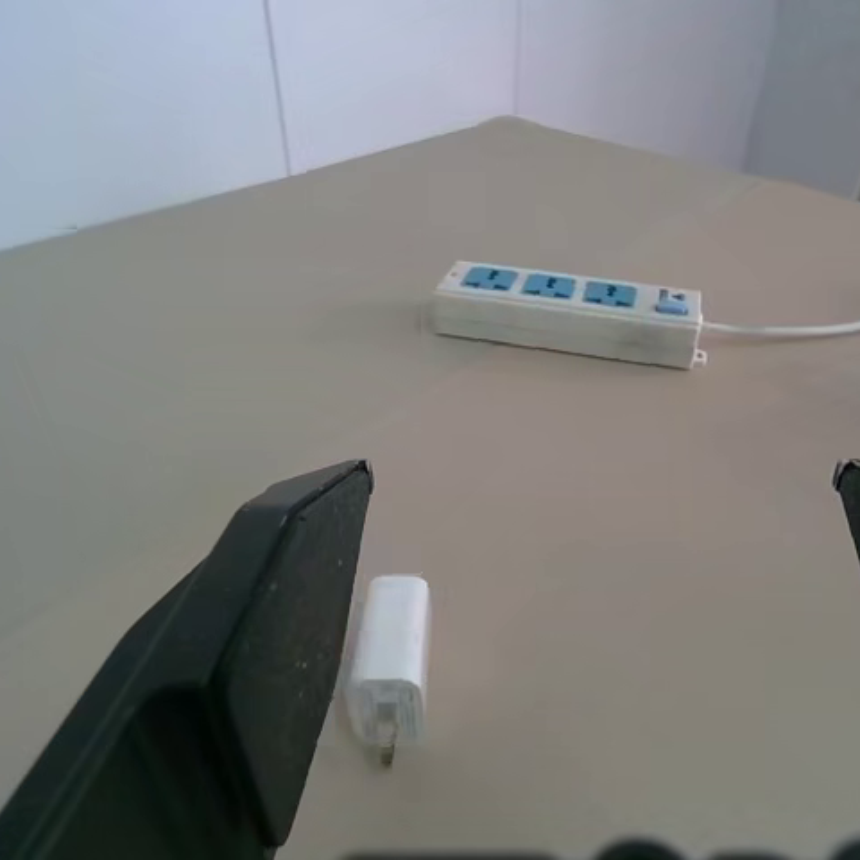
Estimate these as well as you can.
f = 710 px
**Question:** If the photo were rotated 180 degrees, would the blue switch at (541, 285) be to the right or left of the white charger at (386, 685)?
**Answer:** left

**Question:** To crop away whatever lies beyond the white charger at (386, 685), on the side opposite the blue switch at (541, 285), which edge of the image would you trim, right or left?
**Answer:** left

